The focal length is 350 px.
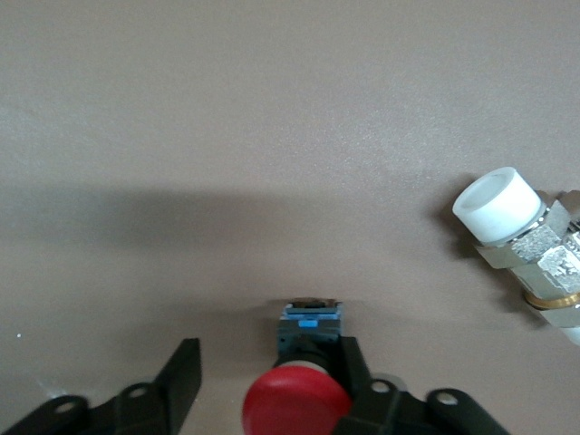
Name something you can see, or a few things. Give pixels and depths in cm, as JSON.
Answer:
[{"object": "red button", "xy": [298, 404], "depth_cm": 12.8}]

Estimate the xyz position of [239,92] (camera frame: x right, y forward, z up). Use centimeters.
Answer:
(-2.8, 18.4, 6.8)

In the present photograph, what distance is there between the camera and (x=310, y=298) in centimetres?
19.8

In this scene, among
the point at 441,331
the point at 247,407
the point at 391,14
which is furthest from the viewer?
the point at 441,331

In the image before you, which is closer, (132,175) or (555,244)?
(555,244)

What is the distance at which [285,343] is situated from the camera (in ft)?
0.52

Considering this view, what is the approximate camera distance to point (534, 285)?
164mm

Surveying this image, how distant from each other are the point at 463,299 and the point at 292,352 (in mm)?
111

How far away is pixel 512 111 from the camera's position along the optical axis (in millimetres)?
188

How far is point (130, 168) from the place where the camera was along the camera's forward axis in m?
0.19

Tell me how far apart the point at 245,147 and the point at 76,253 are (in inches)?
4.34

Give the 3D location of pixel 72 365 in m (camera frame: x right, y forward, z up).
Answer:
(-0.127, 0.201, -0.083)

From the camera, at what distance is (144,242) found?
0.19 meters

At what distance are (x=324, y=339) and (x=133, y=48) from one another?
173 millimetres

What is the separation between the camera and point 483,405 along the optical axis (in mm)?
211

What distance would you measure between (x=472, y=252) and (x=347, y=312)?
79 millimetres

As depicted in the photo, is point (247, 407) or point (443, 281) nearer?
point (247, 407)

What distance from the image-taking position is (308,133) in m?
0.19
